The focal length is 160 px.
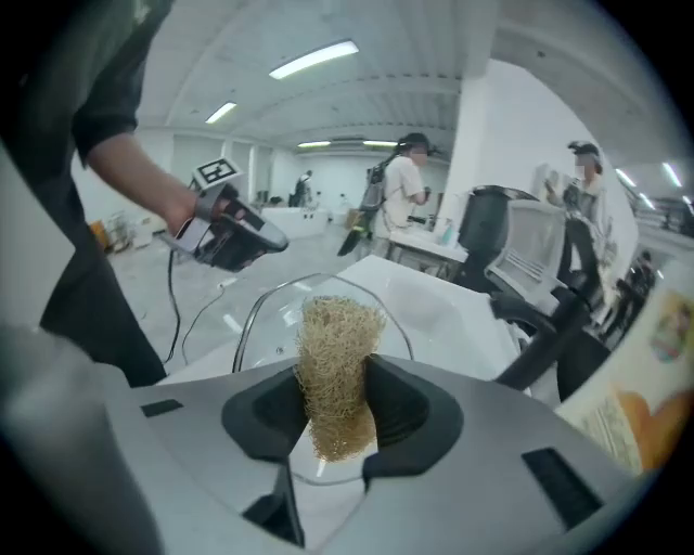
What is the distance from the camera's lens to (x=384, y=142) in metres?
3.52

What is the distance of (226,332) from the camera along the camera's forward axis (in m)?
1.20

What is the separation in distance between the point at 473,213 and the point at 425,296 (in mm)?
1385

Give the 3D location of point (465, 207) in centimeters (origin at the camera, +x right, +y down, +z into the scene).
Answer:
(122.6, -65.7, 135.4)

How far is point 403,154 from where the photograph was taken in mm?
1060

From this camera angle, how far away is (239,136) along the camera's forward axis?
368.4 centimetres

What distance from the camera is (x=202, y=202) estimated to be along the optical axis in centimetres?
16.4

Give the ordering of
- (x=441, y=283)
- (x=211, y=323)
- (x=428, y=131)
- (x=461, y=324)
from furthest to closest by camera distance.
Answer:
1. (x=428, y=131)
2. (x=211, y=323)
3. (x=441, y=283)
4. (x=461, y=324)

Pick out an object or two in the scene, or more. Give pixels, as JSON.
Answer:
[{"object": "lid", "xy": [260, 314]}]

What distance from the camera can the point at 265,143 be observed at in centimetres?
448.4

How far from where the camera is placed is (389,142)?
3.46 metres

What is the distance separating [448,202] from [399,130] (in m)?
3.12

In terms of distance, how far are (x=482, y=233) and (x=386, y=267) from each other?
1.18 metres

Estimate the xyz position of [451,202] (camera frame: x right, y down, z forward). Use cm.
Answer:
(110.4, -72.4, 141.6)

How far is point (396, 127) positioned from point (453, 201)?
10.140 feet

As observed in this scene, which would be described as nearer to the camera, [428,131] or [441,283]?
[441,283]

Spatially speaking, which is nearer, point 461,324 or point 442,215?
point 461,324

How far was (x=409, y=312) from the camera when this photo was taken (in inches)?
15.88
